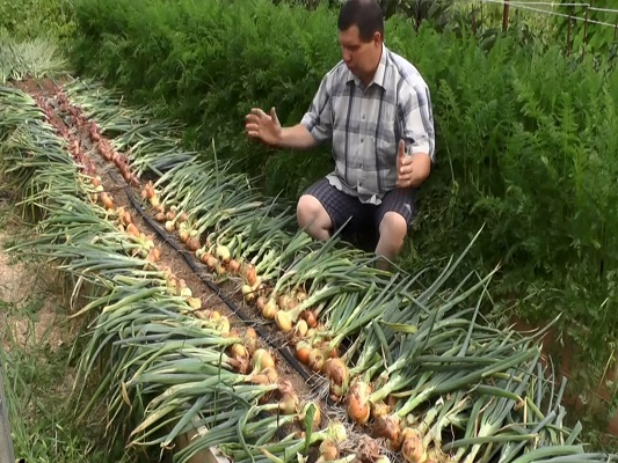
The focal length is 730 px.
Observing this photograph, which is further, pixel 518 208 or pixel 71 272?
pixel 71 272

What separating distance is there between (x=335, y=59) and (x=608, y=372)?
6.36 feet

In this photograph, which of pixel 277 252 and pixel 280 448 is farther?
pixel 277 252

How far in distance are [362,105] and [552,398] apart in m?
1.50

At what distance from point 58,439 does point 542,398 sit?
167 centimetres

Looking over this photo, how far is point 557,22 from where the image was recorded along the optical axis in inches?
237

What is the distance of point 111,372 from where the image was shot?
99.3 inches

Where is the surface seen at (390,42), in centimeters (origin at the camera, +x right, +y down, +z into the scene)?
(39, -91, 352)

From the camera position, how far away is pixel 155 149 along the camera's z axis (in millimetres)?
4574

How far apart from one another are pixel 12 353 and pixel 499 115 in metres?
2.22

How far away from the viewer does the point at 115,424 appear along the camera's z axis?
2.59 meters

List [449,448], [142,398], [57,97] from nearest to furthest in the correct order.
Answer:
[449,448] → [142,398] → [57,97]

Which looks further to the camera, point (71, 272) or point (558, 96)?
point (71, 272)

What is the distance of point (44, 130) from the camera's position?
198 inches

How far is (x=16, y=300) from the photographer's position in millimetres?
3705

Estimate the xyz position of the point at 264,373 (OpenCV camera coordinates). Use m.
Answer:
(-0.14, 0.46, 2.36)

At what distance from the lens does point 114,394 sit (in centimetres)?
246

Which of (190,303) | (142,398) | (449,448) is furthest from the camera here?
(190,303)

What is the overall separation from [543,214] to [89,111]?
4.01 metres

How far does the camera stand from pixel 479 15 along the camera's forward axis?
5798 mm

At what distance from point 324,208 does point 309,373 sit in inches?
37.5

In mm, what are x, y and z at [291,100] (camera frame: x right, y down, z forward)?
(-90, -684, 3812)

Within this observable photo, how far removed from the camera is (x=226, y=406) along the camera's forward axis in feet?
7.28
